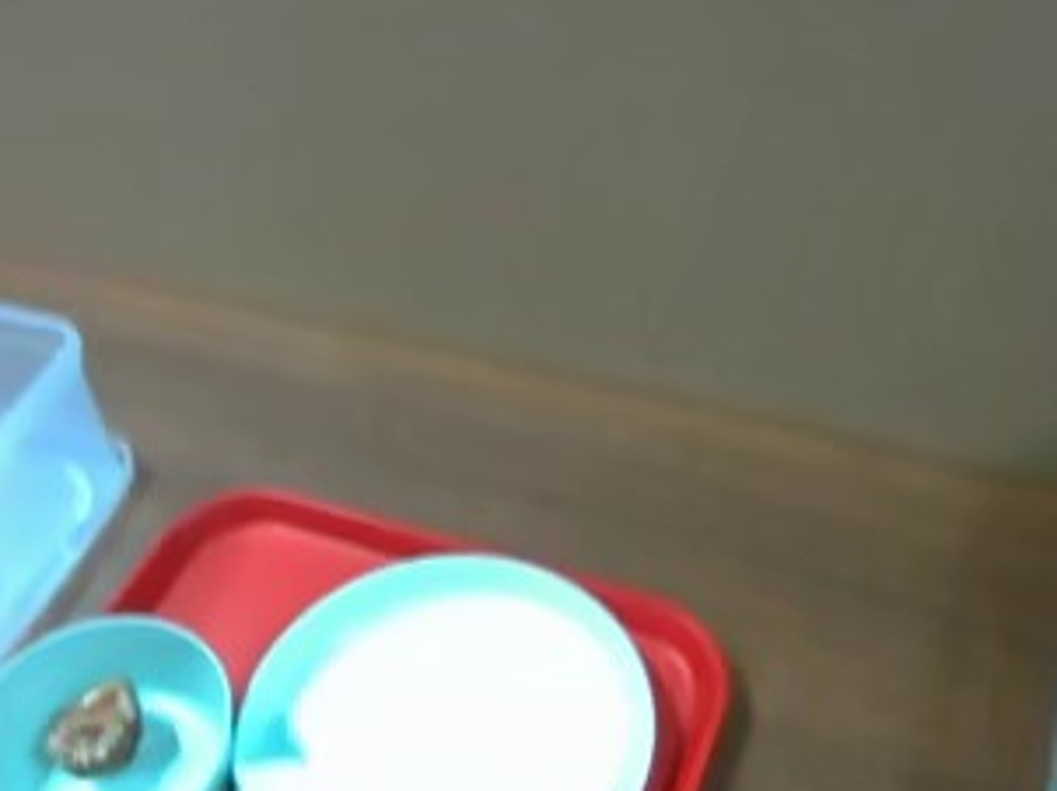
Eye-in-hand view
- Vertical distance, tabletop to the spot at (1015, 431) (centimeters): 3.0
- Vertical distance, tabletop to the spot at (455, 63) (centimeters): 19.2
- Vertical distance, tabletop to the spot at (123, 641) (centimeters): 4.4
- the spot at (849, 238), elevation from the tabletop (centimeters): 13.3
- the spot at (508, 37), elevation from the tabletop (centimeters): 20.9
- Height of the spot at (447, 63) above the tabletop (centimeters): 19.2
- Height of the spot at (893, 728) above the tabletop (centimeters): 0.0
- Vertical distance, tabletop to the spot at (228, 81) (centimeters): 16.3
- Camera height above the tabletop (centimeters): 47.0
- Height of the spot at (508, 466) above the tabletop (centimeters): 0.0
